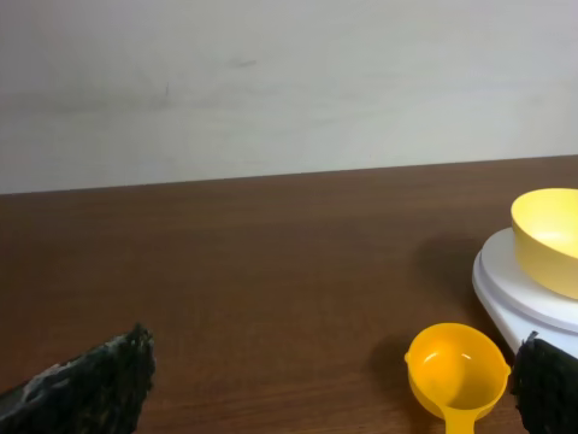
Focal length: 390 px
Query: In normalised coordinates running from -1 at the left edge to +1 at the right edge, is the white scale at (x=502, y=300)'s horizontal coordinate positive or negative?
Result: Positive
Query: Would a leftward sideways sweep of the gripper, in the camera's view, be the direction that could clip the small yellow handled scoop at (x=458, y=367)?
Result: No
Query: Scanning the camera image from right to left, does the small yellow handled scoop at (x=458, y=367) show up later than the gripper?
Result: No
Query: To lose sight of the white scale at (x=502, y=300) as quickly as possible by panning, which way should the camera go, left or right?
Result: Left
